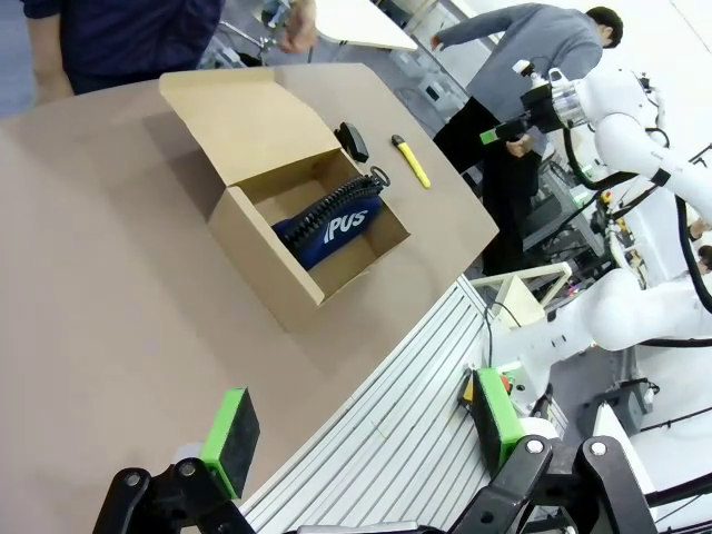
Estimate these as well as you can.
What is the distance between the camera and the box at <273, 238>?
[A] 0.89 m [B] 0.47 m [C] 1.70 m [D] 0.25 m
B
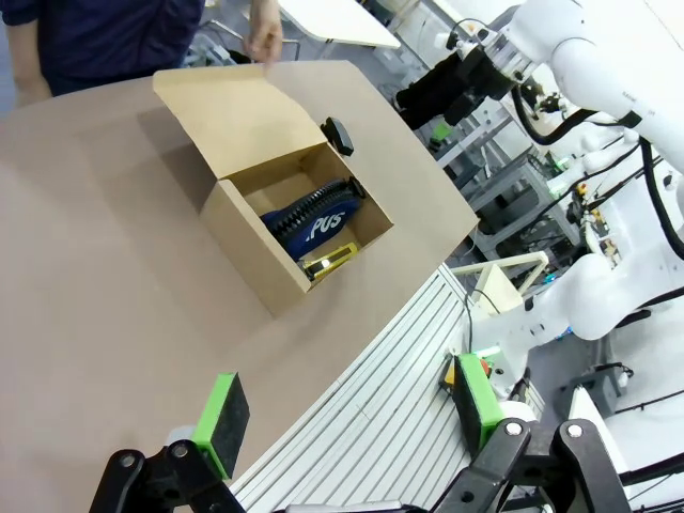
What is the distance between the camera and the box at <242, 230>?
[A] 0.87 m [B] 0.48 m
B
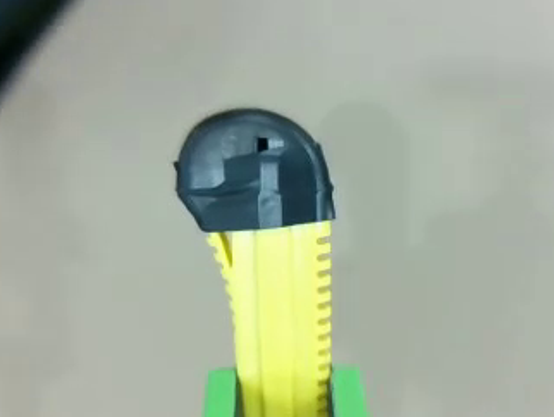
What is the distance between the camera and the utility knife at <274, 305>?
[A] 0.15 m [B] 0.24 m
A
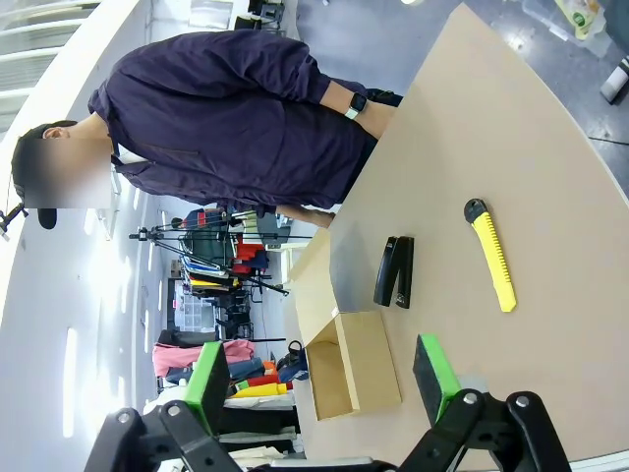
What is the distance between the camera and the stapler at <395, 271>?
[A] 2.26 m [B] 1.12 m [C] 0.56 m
C
